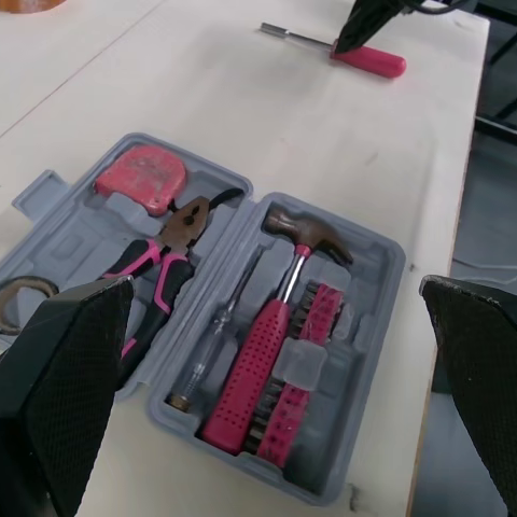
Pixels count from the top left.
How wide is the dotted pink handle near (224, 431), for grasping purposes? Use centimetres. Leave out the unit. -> 2.2
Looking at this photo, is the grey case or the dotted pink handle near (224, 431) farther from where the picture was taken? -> grey case
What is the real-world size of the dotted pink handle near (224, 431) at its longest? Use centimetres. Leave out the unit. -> 10.2
